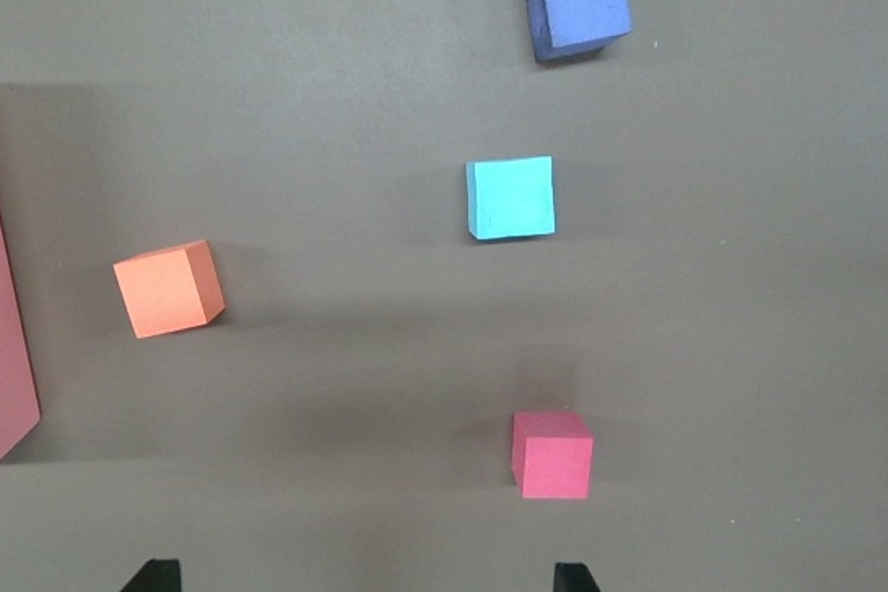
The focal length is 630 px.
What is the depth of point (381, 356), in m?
0.58
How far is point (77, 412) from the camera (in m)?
0.60
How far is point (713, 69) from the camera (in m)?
0.52
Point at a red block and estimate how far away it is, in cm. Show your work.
Pixel: (552, 441)
Endpoints: (552, 412), (552, 498)
Size in pixels = 498 - 412 = 86 px
Actual size ≈ 7.9 cm
Depth = focal length * actual size / size in pixels = 630 * 7.9 / 86 = 57.9 cm
